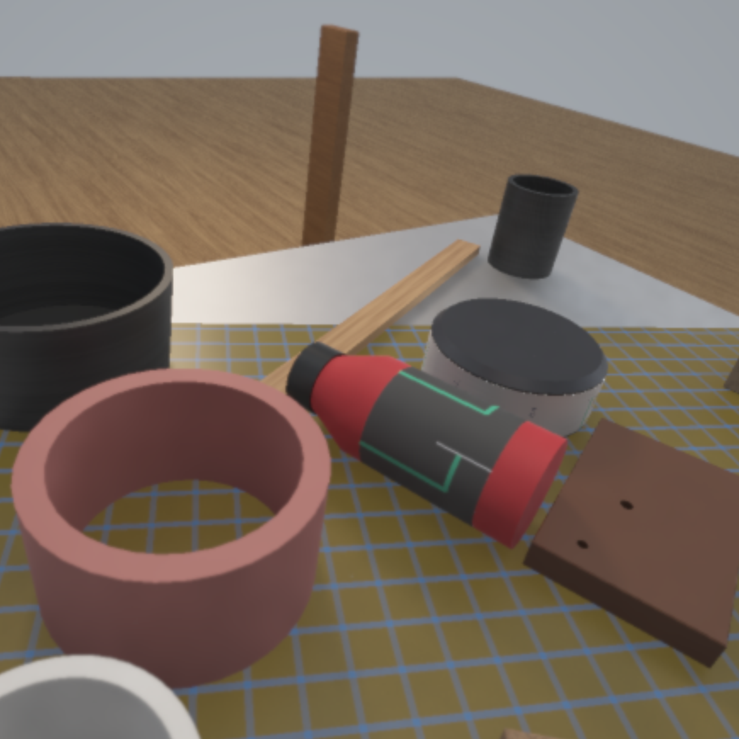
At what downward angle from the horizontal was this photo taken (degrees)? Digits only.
33
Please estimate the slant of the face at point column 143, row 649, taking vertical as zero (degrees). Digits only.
0
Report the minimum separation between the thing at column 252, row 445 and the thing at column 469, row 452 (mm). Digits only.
25
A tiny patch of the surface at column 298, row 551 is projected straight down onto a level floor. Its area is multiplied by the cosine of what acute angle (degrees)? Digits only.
90
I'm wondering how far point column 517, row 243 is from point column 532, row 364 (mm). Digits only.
184
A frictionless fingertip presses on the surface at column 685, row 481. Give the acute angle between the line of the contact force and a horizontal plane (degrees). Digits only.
90
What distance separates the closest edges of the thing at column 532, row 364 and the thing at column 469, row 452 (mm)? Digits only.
20
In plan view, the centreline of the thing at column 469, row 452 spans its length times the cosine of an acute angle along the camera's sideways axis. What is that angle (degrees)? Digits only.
34
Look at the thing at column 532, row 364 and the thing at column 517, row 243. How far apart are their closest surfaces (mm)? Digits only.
115
